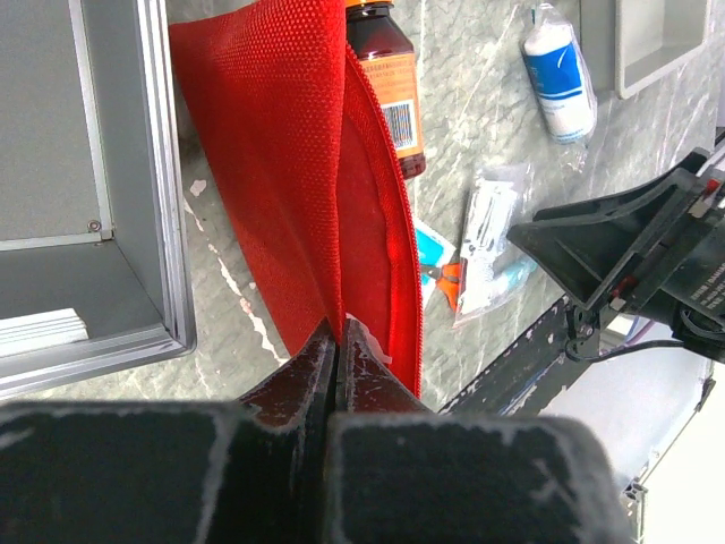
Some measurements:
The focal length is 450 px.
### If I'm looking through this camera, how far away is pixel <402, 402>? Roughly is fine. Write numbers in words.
Eight centimetres

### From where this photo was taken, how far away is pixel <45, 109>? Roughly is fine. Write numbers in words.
Seventeen centimetres

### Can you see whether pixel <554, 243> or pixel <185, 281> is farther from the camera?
Pixel <554, 243>

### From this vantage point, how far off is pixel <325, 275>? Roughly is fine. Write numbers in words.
Fourteen centimetres

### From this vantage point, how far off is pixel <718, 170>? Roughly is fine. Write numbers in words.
Twenty-seven centimetres

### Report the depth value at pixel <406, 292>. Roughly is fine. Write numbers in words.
Eighteen centimetres

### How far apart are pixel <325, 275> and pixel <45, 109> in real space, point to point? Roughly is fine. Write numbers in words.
Thirteen centimetres

